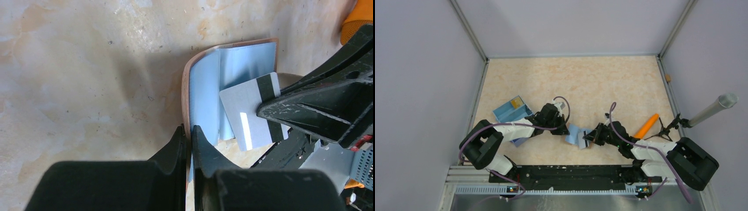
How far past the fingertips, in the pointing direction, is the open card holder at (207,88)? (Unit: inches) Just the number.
1.4
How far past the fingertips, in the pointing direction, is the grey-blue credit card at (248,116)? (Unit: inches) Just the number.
1.3
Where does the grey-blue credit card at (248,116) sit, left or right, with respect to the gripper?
right
